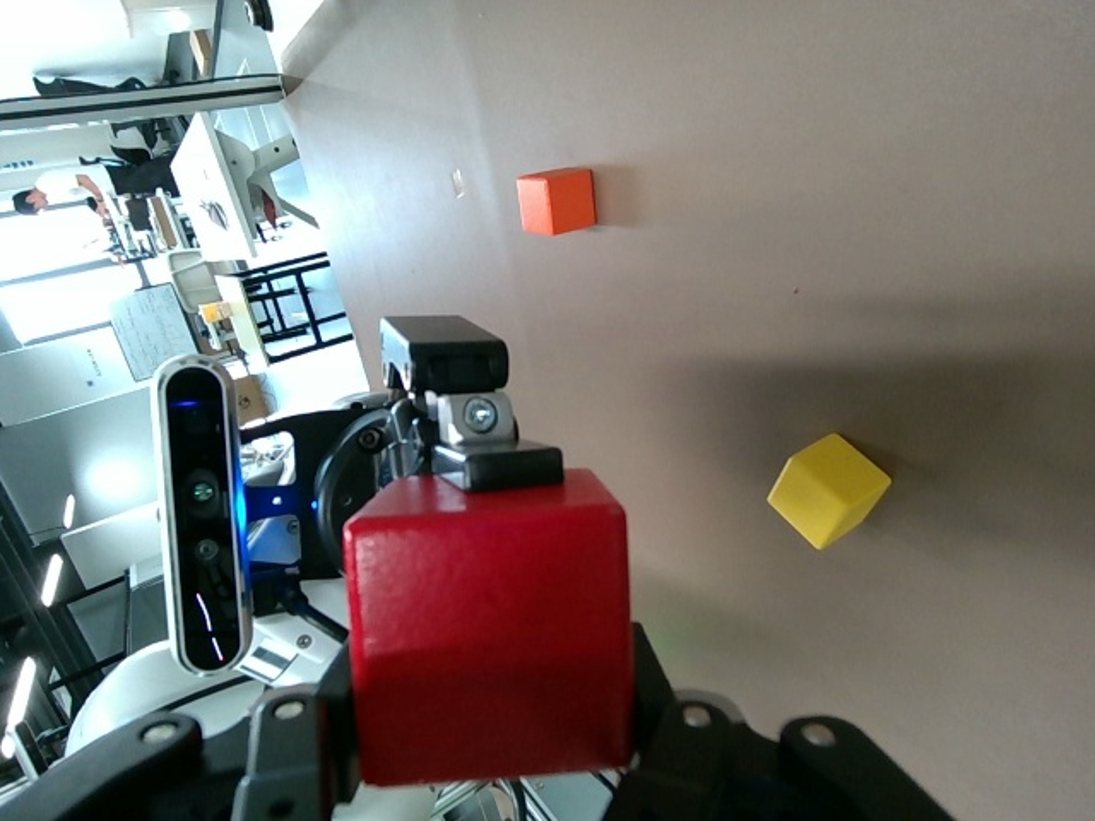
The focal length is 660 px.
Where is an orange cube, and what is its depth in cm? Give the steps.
Pixel: (556, 197)
Opposite edges: (521, 207), (592, 197)
Size in pixels = sqrt((592 - 521)^2 + (207 - 197)^2) = 72 px
Actual size ≈ 6.8 cm
Depth = focal length * actual size / size in pixels = 660 * 6.8 / 72 = 62.3 cm
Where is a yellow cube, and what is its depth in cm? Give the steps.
Pixel: (827, 488)
Opposite edges: (791, 524), (861, 454)
Size in pixels = sqrt((861 - 791)^2 + (524 - 454)^2) = 99 px
Actual size ≈ 6.4 cm
Depth = focal length * actual size / size in pixels = 660 * 6.4 / 99 = 42.7 cm
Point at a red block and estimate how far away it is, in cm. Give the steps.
Pixel: (491, 606)
Opposite edges: (351, 634), (627, 619)
Size in pixels = sqrt((627 - 351)^2 + (634 - 619)^2) = 276 px
Actual size ≈ 5.0 cm
Depth = focal length * actual size / size in pixels = 660 * 5.0 / 276 = 12.0 cm
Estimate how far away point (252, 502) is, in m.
0.240
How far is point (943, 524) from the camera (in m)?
0.406
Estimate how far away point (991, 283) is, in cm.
33.7
